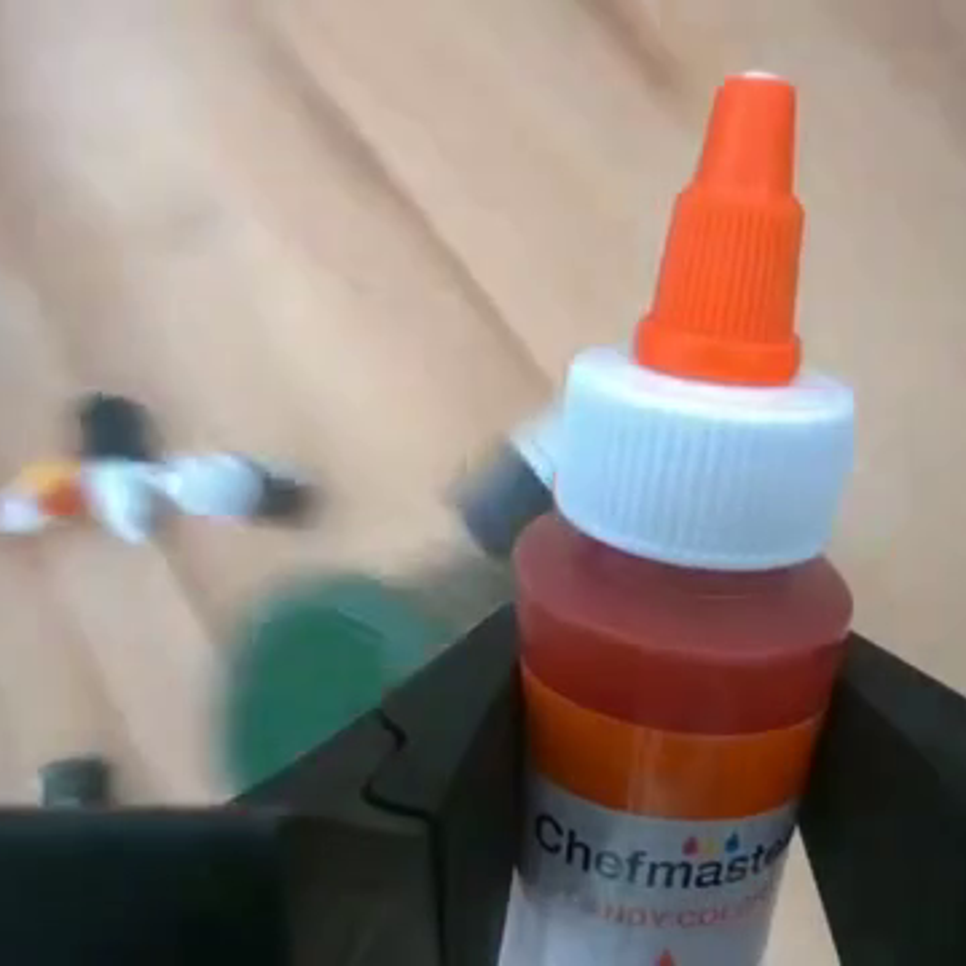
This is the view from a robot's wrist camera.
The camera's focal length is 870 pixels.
If the items were listed from top to bottom as they appear in the image, would the red cap near 717,336 come before the small red bottle near 682,591? Yes.
Which side should I shove the small red bottle near 682,591 from, left or right, so it slides out of the frame across the more distant side edge? Right.
If one arm comes in from the left edge of the photo and another from the right, which arm is nearer to the small red bottle near 682,591, left or right? Right.
